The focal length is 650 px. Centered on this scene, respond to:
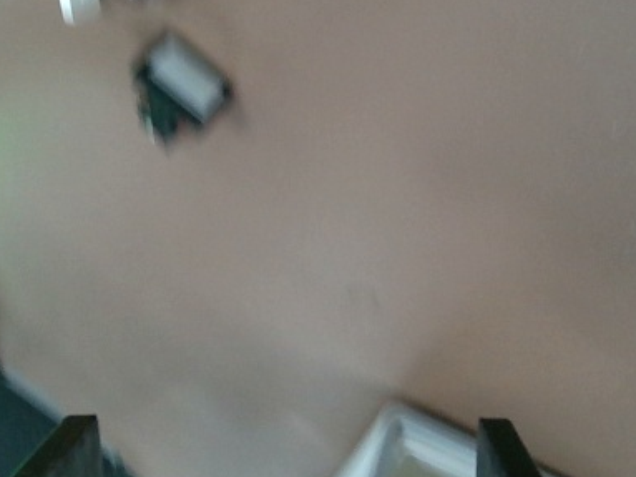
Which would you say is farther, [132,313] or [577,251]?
[132,313]

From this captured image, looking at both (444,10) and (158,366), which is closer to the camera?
(444,10)

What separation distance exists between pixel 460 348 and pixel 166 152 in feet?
0.772

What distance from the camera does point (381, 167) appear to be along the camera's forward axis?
362 mm

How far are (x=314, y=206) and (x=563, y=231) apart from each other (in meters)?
0.147

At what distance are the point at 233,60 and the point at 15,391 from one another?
24.28 inches

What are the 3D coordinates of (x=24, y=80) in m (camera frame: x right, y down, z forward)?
(-0.195, -0.105, 0.424)

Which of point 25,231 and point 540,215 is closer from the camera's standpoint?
point 540,215

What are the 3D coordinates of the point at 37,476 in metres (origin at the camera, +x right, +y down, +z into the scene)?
(-0.054, 0.046, 0.127)

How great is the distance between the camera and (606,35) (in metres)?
0.270

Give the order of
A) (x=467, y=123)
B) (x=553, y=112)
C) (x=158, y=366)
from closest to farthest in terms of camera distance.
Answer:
(x=553, y=112), (x=467, y=123), (x=158, y=366)

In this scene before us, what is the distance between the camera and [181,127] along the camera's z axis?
1.306ft

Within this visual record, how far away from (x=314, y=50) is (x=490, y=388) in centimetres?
26.8

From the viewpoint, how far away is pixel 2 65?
42.2cm

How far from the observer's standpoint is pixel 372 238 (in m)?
0.401

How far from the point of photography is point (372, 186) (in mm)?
374

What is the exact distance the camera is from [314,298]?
460 mm

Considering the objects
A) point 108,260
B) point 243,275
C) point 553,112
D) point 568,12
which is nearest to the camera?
point 568,12

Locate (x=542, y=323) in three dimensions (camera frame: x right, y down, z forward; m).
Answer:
(0.138, 0.052, 0.395)

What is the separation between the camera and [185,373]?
0.601 m

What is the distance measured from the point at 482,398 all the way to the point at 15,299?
448 millimetres

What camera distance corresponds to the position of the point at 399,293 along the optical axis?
1.394 ft

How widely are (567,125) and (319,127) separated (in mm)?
131
